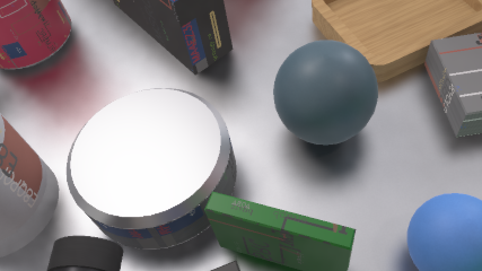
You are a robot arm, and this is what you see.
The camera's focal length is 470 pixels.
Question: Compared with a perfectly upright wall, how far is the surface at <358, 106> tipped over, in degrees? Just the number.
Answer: 26

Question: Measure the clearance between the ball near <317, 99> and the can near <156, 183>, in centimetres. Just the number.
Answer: 2.9

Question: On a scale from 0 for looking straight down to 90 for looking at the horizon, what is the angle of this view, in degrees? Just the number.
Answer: 35

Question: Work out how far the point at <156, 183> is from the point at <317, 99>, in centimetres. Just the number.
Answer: 8.8

